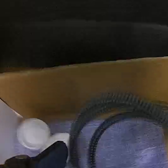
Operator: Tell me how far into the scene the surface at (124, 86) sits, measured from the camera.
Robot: 19 cm
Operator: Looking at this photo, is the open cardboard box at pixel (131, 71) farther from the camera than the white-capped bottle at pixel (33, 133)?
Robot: no
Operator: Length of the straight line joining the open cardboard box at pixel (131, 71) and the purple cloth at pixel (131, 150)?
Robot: 7 cm
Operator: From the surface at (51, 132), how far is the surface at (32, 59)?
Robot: 8 cm
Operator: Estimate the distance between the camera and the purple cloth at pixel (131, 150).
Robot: 19 cm
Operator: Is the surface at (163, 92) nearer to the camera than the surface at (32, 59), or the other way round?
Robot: the surface at (163, 92)
